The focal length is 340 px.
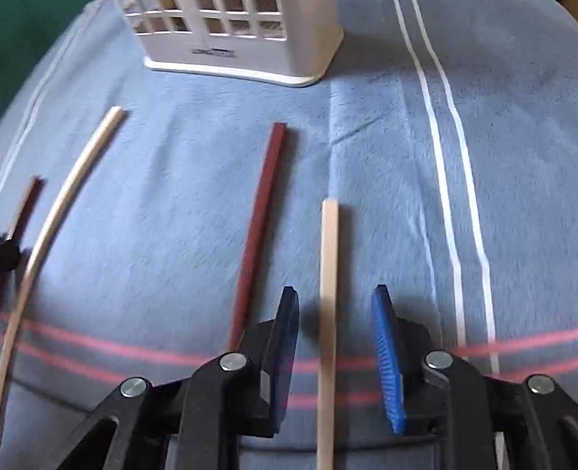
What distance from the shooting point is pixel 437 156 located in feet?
0.49

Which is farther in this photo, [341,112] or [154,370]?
[341,112]

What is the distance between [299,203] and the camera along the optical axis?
0.501ft

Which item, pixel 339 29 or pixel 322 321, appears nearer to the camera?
pixel 322 321

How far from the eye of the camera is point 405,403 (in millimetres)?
69

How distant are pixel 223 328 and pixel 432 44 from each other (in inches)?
7.88

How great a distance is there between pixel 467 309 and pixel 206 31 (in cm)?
19.1

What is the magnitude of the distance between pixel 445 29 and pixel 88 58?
28.4 cm

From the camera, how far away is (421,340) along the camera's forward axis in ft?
0.30

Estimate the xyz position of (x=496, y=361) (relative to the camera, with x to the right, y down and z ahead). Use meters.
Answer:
(0.081, 0.053, 0.112)

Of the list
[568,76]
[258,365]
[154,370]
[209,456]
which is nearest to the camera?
[209,456]

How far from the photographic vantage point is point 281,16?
5.37 inches

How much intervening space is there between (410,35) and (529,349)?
0.19m

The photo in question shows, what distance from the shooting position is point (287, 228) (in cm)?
14.9

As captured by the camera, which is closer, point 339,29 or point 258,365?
point 258,365

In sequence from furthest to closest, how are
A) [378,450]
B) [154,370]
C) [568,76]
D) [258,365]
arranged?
[568,76]
[154,370]
[378,450]
[258,365]

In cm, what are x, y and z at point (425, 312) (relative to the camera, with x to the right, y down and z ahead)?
(5.3, 3.2, 12.6)

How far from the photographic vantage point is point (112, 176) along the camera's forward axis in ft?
0.57

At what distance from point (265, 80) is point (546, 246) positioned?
0.569 ft

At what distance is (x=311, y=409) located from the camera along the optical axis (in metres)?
0.12

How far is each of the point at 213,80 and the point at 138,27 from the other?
2.60 inches

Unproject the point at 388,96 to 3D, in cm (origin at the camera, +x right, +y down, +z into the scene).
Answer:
(5.2, -7.5, 16.6)

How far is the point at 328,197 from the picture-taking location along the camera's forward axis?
0.497 feet
